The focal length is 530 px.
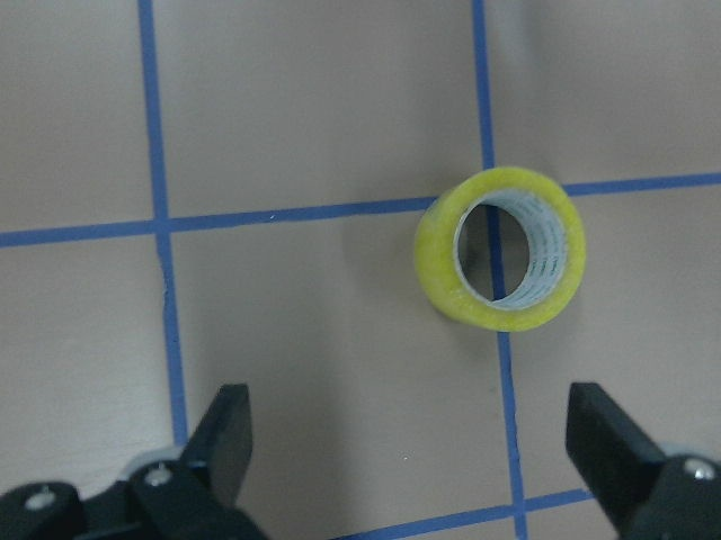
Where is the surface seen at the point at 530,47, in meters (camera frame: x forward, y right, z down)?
(0.413, 0.126, -0.173)

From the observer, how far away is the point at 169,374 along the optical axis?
1.195ft

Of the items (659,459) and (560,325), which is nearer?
(659,459)

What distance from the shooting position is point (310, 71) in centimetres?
38.5

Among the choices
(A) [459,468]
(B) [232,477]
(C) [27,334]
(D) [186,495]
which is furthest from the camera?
(A) [459,468]

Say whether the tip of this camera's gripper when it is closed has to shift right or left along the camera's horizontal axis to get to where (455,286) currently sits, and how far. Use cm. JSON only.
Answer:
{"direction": "right", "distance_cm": 4.5}

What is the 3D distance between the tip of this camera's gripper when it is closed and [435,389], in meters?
0.243

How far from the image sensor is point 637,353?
16.53 inches

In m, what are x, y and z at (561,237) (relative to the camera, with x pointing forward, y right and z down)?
(0.362, 0.132, -0.021)

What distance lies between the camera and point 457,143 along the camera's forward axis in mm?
401

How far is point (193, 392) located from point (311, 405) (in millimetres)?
83

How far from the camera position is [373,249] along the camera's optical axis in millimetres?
388

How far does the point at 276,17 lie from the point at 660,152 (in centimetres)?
32.0

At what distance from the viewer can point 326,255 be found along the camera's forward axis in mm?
383

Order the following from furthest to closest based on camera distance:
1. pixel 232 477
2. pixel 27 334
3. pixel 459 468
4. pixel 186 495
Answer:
pixel 459 468 → pixel 27 334 → pixel 232 477 → pixel 186 495

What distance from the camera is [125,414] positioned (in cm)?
35.9

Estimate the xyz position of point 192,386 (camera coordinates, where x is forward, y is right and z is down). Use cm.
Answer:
(36.7, -12.4, 8.2)

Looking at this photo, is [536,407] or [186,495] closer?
[186,495]

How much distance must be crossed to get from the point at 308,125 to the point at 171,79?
9.9cm

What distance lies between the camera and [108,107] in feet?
1.186

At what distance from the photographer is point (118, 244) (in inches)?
14.20

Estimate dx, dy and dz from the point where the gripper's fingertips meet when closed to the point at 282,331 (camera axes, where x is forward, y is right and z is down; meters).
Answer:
(0.217, -0.074, 0.006)

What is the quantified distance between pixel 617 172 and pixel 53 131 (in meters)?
0.418

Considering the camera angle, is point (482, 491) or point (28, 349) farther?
point (482, 491)

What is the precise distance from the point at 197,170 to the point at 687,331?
0.402 meters

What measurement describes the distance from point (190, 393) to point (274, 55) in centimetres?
24.8

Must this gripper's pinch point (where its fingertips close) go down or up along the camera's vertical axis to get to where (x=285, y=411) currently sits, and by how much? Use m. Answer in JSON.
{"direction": "down", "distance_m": 0.064}
